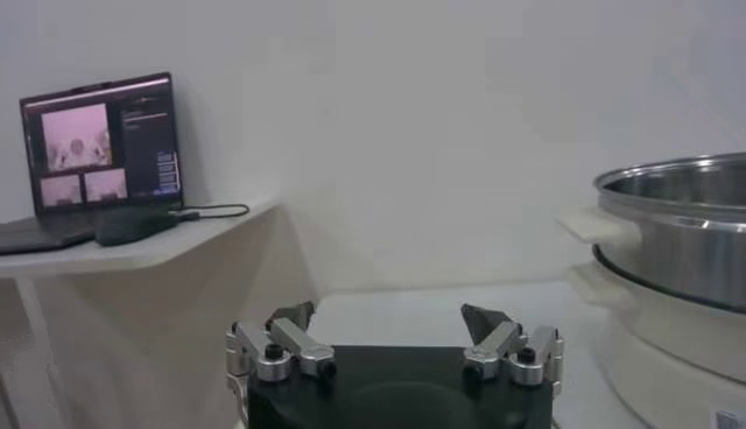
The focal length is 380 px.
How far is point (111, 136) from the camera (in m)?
0.727
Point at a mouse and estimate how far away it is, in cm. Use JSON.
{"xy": [125, 225], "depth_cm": 47.5}
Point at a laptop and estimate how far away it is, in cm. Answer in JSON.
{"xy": [99, 128], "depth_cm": 73.1}
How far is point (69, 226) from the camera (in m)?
0.586
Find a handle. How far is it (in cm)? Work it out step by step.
Pixel: (591, 225)
Endpoints: (559, 223), (637, 227)
Apparent size = √((637 − 559)² + (227 − 223)²) = 78 px
True size ≈ 6.6 cm
Distance from the camera = focal length × true size / apparent size = 380 × 6.6 / 78 = 32.2 cm
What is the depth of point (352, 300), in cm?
71.8
